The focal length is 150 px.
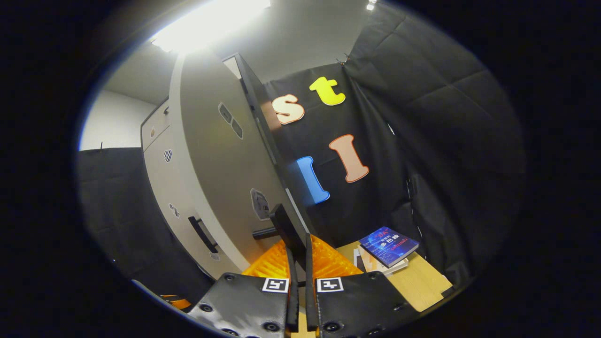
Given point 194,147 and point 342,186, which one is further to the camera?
point 342,186

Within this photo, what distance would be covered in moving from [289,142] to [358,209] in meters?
0.649

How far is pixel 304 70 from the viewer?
885mm

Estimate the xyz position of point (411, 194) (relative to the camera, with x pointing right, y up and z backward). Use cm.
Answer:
(71.1, -16.0, -79.3)

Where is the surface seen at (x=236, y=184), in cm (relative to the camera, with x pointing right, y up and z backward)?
(-6.0, -1.3, -13.1)

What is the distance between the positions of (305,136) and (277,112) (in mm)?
241

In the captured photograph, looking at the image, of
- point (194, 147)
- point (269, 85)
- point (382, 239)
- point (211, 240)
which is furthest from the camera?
point (269, 85)

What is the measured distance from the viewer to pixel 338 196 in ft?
2.950

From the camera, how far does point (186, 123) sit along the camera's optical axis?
0.270 ft

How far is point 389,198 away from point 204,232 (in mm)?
1015

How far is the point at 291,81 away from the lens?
882mm

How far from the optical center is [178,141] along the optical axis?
78 mm

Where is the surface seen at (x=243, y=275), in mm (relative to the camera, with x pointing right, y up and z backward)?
(-34, -67, -62)

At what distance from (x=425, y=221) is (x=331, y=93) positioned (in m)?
1.126

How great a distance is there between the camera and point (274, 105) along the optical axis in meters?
0.851

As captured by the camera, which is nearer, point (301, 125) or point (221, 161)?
point (221, 161)

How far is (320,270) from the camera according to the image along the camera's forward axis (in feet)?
0.257

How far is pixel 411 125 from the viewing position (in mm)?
578

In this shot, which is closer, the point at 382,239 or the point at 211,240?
the point at 211,240

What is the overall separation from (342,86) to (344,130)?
15.58 inches

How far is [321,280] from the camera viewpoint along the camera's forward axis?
0.062 m

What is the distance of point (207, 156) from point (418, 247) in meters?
0.722

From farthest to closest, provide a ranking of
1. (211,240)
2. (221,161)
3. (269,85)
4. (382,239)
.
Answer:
1. (269,85)
2. (382,239)
3. (211,240)
4. (221,161)
